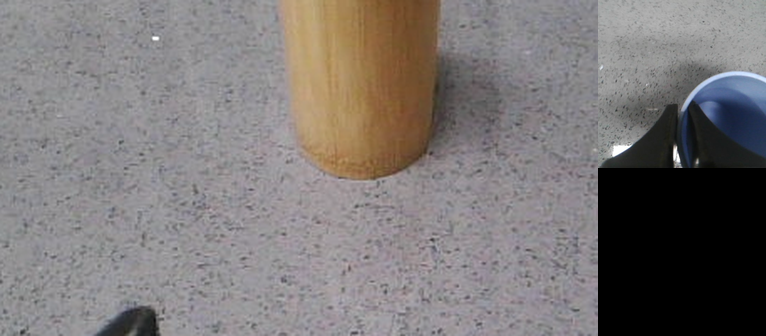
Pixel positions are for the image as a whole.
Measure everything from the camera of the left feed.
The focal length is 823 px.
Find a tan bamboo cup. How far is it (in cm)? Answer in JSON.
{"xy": [361, 37], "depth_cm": 37.6}
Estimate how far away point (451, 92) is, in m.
0.501
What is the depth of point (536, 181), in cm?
44.8
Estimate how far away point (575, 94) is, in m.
0.502
